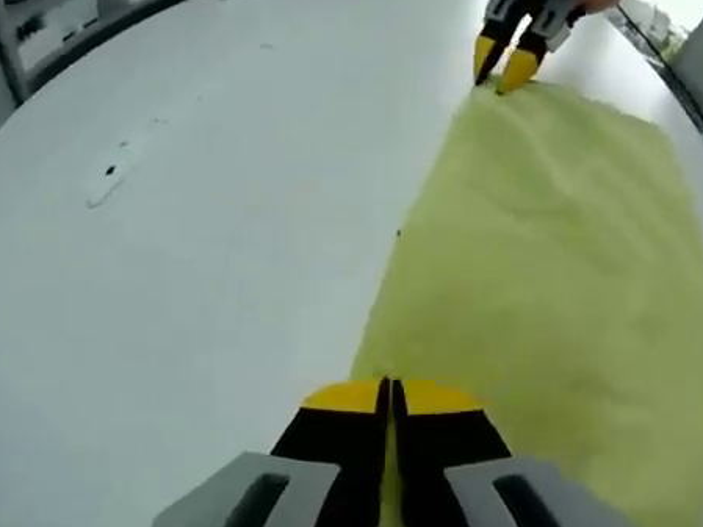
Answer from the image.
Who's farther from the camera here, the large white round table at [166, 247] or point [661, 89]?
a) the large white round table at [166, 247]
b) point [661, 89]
b) point [661, 89]

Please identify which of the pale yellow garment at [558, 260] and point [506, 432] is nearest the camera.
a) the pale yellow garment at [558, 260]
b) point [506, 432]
b) point [506, 432]

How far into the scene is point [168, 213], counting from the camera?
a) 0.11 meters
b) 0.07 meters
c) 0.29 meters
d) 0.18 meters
d) 0.18 meters

